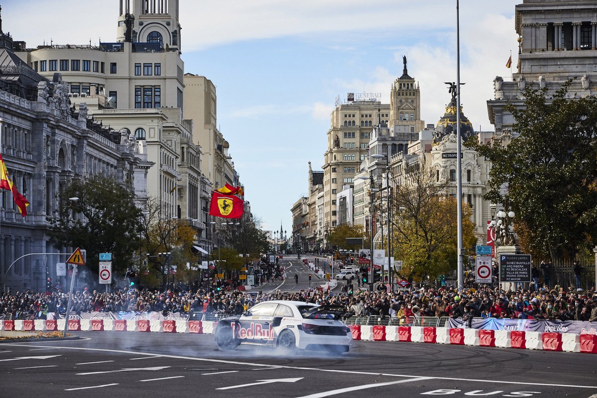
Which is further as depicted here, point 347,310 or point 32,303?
point 32,303

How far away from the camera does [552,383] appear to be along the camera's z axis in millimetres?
18703

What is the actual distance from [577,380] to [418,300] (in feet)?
64.0

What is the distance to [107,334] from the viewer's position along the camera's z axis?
134ft

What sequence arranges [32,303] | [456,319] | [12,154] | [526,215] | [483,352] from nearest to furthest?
[483,352]
[456,319]
[526,215]
[32,303]
[12,154]

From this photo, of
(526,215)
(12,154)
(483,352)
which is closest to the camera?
(483,352)

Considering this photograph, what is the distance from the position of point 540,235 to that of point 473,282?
19.2 metres

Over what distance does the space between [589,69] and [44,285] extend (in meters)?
42.5

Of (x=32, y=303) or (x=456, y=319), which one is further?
(x=32, y=303)

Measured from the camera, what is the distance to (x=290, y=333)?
25.3 meters

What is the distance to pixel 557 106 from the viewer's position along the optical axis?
42.2 meters

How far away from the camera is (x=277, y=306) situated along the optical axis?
2600 centimetres

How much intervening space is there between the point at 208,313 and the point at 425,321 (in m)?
12.0

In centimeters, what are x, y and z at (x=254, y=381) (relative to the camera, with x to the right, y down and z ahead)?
(-83, 343, 1878)

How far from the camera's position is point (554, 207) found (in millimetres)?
41281

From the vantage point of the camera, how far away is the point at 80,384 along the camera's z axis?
18266 millimetres

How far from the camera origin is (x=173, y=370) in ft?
69.7

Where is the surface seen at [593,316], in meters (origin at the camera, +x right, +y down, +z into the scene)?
(8.83, 3.51, 29.88)

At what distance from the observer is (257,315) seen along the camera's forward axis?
2647 cm

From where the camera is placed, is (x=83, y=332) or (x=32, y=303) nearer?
(x=83, y=332)

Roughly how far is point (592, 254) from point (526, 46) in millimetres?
29224

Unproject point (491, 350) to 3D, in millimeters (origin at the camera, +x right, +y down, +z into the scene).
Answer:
(5643, 4423, 29156)

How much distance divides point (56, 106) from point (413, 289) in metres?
38.5
